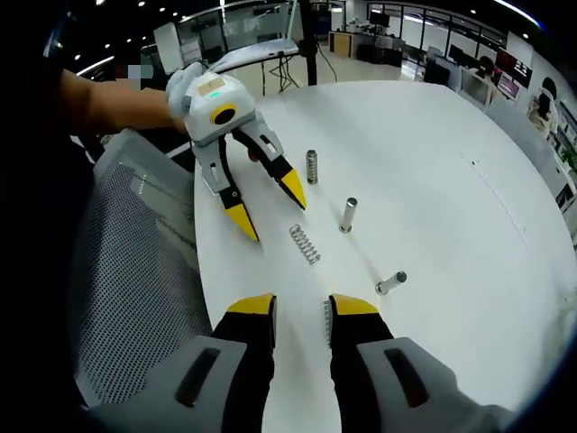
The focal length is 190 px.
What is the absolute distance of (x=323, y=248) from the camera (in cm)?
23.0

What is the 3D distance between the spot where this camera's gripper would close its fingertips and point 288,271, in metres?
0.094

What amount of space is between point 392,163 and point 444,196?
4.41 inches

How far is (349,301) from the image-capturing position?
0.312ft

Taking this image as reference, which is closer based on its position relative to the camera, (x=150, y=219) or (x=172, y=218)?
(x=150, y=219)

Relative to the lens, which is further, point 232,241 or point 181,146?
point 181,146

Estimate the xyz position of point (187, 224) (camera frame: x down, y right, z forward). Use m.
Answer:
(0.017, -0.182, 0.284)

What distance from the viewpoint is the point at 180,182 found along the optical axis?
301 millimetres

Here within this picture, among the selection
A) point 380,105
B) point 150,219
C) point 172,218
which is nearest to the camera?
point 150,219

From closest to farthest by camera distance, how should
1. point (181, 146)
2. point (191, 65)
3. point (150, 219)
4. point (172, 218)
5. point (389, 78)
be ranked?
point (191, 65) → point (150, 219) → point (172, 218) → point (181, 146) → point (389, 78)

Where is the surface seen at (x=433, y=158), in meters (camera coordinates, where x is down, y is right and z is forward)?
(-0.113, 0.280, 0.305)

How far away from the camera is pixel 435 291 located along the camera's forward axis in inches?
6.97

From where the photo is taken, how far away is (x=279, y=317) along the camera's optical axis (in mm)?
189

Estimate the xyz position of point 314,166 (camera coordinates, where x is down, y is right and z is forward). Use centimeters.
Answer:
(-6.6, 2.5, 26.0)

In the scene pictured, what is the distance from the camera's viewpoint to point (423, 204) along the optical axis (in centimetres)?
24.9

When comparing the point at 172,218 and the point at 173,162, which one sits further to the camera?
the point at 173,162

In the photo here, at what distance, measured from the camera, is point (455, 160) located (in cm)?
30.0

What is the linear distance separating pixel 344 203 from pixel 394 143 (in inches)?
7.63

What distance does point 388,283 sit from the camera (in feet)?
0.546

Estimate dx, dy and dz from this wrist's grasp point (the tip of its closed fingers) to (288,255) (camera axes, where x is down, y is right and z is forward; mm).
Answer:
(-11, -14, 104)

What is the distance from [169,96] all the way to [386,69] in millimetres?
4365

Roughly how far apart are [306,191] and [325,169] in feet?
0.186

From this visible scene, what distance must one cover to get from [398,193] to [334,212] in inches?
4.32

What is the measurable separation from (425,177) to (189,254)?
41.8cm

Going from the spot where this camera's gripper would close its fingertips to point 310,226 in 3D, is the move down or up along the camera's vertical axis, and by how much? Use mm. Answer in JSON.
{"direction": "up", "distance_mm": 45}

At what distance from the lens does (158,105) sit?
0.206m

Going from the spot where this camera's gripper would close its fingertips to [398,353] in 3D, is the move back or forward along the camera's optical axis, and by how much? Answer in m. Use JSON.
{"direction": "back", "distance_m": 0.079}
